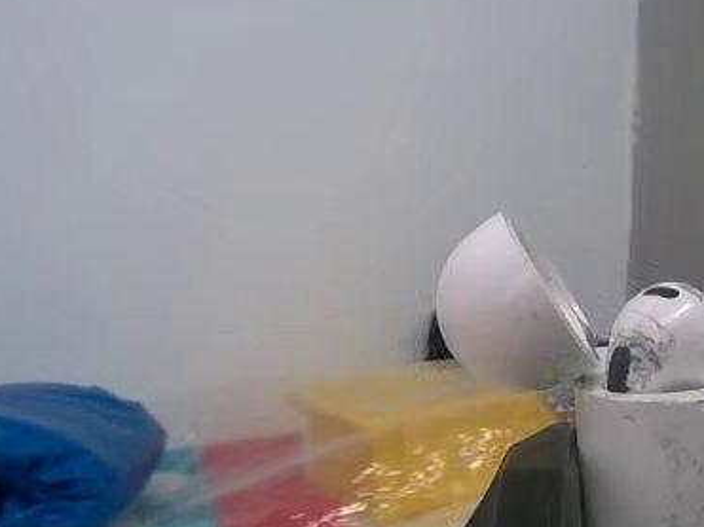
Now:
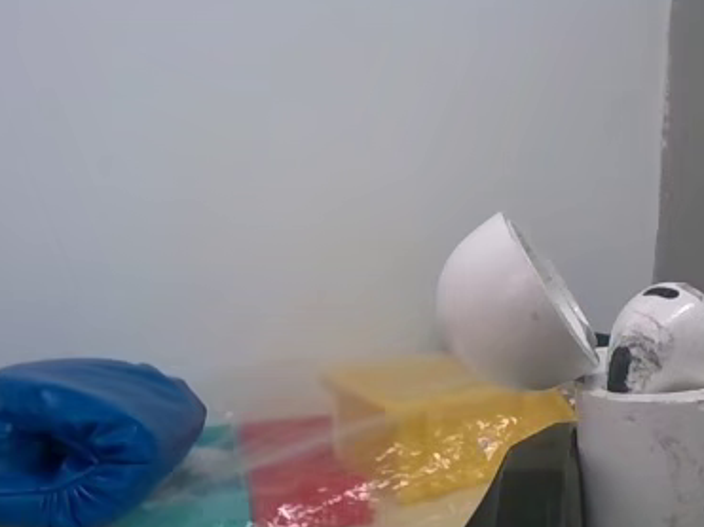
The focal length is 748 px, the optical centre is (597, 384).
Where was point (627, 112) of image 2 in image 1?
[596, 109]
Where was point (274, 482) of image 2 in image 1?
[243, 510]
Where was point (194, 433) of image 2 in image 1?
[153, 459]
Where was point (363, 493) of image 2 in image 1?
[341, 518]
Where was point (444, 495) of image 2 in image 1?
[428, 516]
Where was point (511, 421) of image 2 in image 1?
[494, 434]
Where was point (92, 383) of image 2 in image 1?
[37, 412]
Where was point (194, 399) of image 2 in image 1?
[152, 422]
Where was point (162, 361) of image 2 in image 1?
[115, 382]
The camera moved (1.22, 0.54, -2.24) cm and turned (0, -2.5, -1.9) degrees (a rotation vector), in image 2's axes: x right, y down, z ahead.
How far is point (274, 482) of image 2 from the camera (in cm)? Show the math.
In image 1: (243, 510)
Lens distortion: small
Without the rotation = (243, 510) rotated by (0, 2.5, 1.9) degrees = (278, 497)
Disparity in y = 497 − 482 = 15 px
Pixels from centre = 497 − 384 = 113 px
Depth = (focal length × move down − pixels from centre × move ahead) / disparity = (748 × 0.54 − 113 × (-2.24)) / 15 = (403.92 − (-253.12)) / 15 = 657.04 / 15 = 43.8 cm
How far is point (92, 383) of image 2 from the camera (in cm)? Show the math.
In image 1: (37, 412)
Lens distortion: too large to triangulate
Estimated depth ≈ 40.0 cm
